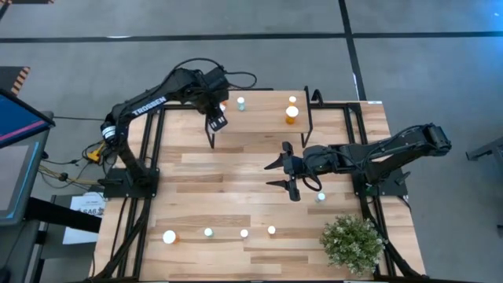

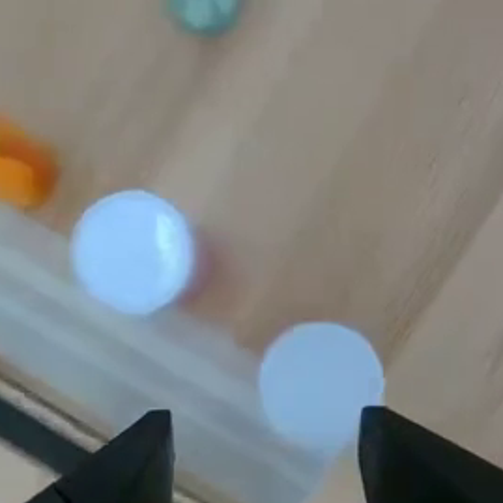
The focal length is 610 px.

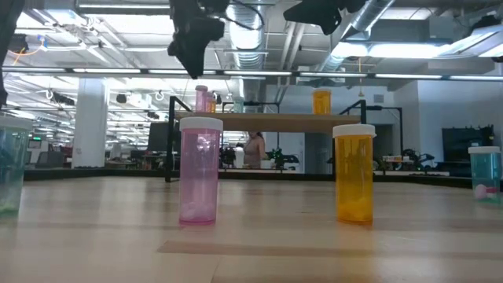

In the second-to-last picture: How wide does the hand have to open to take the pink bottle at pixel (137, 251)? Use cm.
~2.7 centimeters

